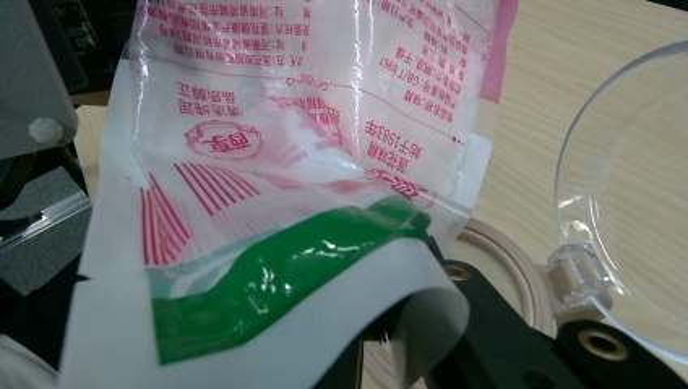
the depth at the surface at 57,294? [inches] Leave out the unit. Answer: 13.2
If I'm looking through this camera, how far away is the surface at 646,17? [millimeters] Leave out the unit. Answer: 369
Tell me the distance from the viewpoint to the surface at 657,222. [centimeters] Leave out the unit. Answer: 23.5
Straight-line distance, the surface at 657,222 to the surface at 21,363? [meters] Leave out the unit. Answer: 0.463
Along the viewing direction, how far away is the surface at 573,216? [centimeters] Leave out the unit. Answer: 24.6
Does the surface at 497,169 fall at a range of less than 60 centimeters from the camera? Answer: yes
